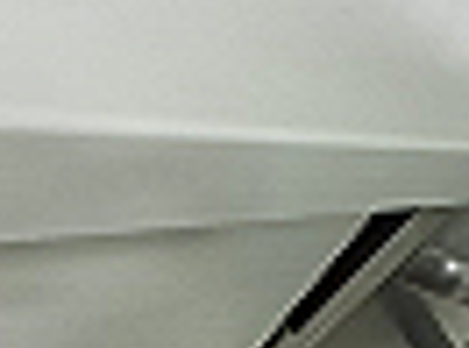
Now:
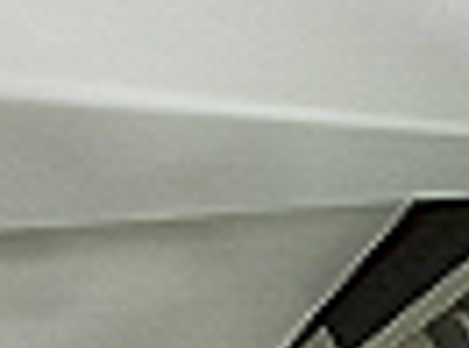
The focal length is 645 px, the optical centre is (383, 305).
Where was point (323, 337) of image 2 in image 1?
[291, 345]
